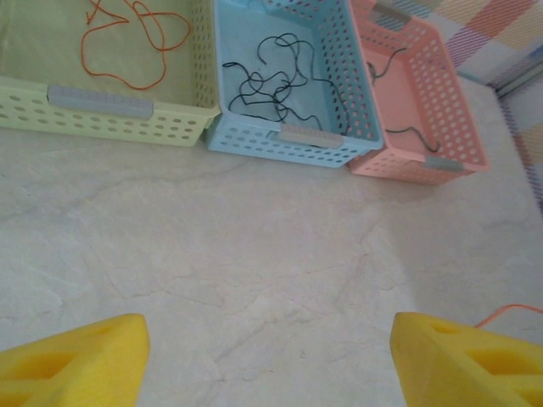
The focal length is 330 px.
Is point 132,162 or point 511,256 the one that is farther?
point 511,256

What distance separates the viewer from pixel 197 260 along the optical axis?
342 mm

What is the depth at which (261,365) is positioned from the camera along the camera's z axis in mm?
330

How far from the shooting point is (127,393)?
8.2 cm

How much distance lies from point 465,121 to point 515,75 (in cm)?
41.5

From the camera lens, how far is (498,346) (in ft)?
0.232

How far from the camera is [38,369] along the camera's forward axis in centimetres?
7.1

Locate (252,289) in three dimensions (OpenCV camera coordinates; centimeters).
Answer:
(-1.5, 9.0, 35.5)

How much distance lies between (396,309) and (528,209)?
43.7cm

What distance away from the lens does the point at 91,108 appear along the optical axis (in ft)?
0.903

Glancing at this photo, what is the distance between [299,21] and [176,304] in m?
0.475

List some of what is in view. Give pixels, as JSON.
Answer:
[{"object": "orange-red cable", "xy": [129, 25]}, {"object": "strand", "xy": [498, 313]}]

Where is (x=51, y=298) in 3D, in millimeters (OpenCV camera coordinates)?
(-182, 79, 278)

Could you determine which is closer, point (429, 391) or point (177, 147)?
point (429, 391)

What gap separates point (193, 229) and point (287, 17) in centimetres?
39.1

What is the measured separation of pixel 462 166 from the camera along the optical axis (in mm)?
459

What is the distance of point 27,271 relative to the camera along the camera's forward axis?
0.278 meters

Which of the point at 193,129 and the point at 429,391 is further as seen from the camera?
the point at 193,129
